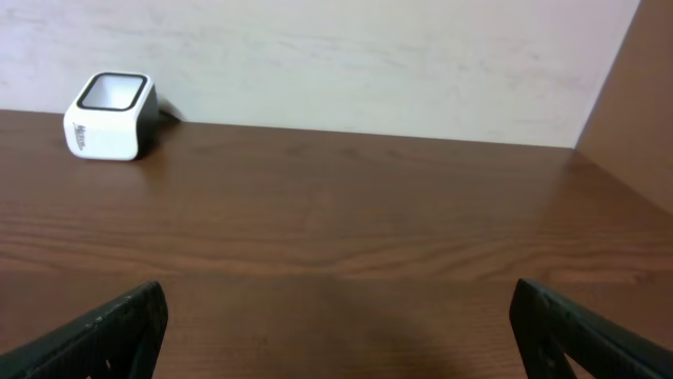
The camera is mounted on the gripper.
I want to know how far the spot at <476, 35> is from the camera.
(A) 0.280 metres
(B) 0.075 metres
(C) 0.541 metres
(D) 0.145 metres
(C)
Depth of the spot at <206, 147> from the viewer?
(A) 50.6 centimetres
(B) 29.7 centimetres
(A)
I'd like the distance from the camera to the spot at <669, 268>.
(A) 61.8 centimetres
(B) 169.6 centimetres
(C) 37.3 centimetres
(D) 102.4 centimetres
(C)
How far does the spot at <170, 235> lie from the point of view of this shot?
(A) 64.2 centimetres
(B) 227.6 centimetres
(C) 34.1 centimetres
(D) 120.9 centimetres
(C)
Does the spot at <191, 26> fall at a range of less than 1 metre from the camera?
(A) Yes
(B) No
(A)
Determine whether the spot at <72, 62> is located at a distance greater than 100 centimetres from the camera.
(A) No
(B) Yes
(A)
